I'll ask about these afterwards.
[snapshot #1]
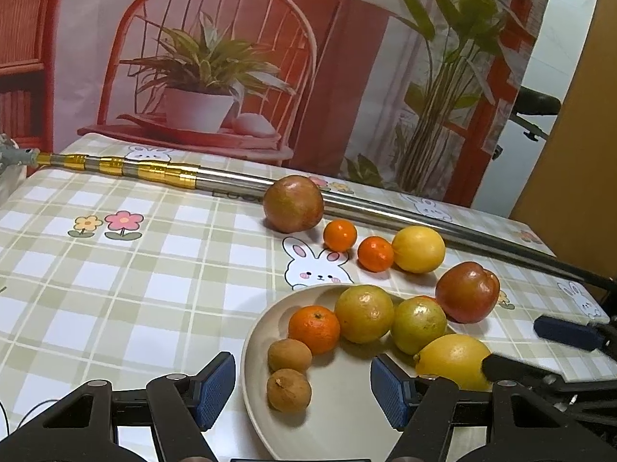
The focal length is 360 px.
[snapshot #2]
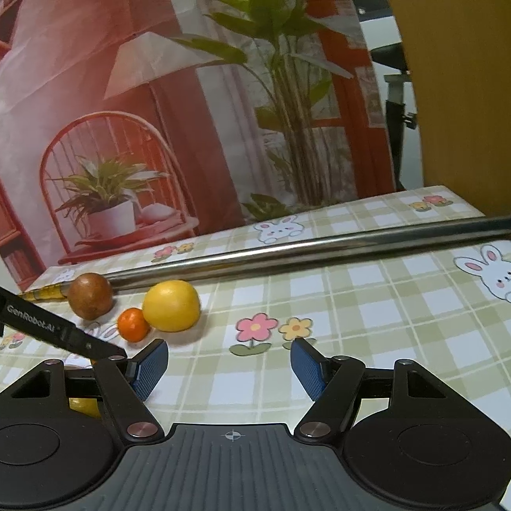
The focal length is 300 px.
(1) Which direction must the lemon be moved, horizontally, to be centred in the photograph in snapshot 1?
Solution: Left
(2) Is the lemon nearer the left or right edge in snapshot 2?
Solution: Left
